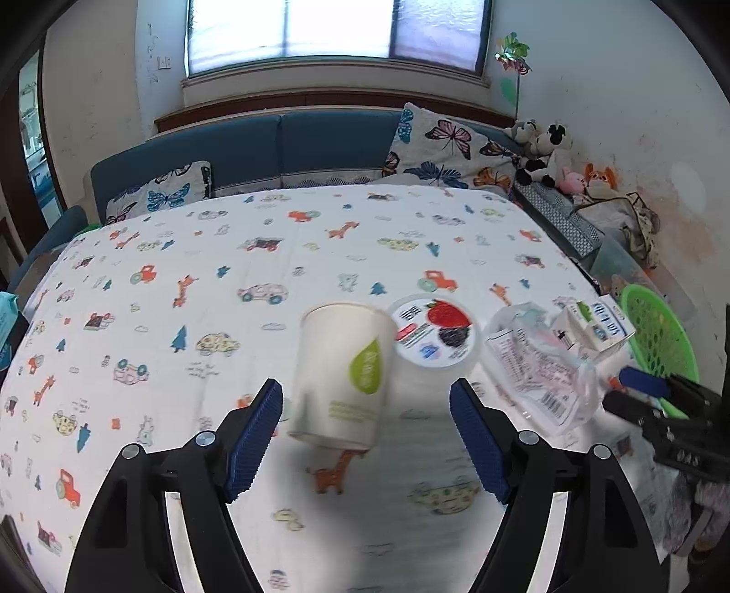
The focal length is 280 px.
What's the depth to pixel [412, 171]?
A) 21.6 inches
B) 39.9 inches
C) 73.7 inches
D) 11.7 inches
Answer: B
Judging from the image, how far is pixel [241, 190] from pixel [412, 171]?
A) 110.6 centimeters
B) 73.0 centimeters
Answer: B
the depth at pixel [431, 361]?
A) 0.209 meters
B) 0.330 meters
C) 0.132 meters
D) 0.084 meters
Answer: A
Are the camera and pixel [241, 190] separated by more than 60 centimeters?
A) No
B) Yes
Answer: B
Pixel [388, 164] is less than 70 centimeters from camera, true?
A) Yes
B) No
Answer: B
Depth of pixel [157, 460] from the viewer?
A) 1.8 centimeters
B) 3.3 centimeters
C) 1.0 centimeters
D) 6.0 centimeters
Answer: D
